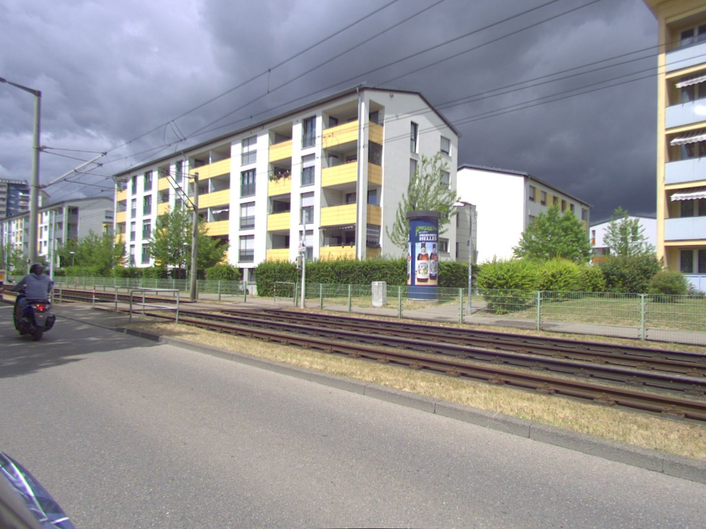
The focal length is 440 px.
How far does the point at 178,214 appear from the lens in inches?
1579

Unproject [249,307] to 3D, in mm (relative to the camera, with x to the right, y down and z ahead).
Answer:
(-4274, 1767, 18554)

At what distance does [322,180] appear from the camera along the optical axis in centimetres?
3143

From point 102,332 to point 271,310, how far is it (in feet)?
27.7

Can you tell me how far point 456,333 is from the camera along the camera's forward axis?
1220 cm

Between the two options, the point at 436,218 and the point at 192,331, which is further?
the point at 436,218

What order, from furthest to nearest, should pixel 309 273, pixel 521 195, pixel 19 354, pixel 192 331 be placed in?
pixel 521 195 → pixel 309 273 → pixel 192 331 → pixel 19 354

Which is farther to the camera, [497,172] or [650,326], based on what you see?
[497,172]

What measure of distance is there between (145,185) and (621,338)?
53620 mm

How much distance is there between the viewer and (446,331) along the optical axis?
12.3 meters

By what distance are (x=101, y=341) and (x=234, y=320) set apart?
5652 mm

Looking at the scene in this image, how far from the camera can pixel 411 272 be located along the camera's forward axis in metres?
19.4

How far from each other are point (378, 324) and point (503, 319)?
14.0ft

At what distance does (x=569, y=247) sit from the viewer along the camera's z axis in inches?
1180

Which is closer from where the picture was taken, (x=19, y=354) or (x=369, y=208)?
(x=19, y=354)

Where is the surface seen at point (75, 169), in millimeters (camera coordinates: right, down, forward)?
(-13191, -4417, 21596)

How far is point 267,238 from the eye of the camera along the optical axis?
3586cm

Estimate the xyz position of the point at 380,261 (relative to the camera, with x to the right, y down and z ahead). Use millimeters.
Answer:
(1730, -211, 27169)

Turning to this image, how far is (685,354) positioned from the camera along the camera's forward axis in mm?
8508

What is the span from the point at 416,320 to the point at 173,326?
748 centimetres

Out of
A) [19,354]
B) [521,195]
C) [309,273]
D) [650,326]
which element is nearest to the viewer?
[19,354]

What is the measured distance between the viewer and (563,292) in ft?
56.7

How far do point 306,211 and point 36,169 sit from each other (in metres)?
16.3
